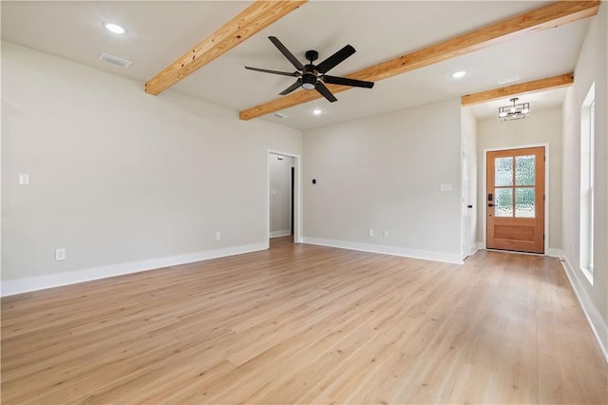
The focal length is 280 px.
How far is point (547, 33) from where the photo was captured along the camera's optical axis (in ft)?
9.22

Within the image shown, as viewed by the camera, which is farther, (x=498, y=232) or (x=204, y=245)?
(x=498, y=232)

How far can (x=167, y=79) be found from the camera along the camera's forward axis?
3633 millimetres

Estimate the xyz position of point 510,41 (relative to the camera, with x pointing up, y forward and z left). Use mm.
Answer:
(1713, 2939, -2198)

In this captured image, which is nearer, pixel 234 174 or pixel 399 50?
pixel 399 50

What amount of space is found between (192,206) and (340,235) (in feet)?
10.4

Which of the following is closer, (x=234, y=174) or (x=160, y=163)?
(x=160, y=163)

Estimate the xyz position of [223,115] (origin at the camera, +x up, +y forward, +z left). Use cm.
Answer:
(162, 516, 150)

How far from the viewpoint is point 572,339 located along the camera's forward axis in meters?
2.14

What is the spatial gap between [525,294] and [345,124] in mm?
4366

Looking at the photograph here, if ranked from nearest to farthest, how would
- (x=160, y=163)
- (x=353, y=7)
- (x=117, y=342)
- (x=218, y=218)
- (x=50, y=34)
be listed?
(x=117, y=342) → (x=353, y=7) → (x=50, y=34) → (x=160, y=163) → (x=218, y=218)

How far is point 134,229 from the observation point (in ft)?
13.2

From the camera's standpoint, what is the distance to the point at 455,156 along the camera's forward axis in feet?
15.3

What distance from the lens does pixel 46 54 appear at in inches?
130

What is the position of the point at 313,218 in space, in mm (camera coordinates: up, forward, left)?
(-381, 6715, -219)

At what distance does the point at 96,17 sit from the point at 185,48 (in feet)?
2.73

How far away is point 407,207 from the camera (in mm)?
5227

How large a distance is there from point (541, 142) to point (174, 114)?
266 inches

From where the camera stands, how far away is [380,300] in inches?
116

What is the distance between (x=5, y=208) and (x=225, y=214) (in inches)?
111

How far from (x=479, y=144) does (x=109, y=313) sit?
23.0 ft

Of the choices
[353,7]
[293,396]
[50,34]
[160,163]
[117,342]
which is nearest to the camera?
[293,396]

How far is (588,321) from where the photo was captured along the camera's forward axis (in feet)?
7.93
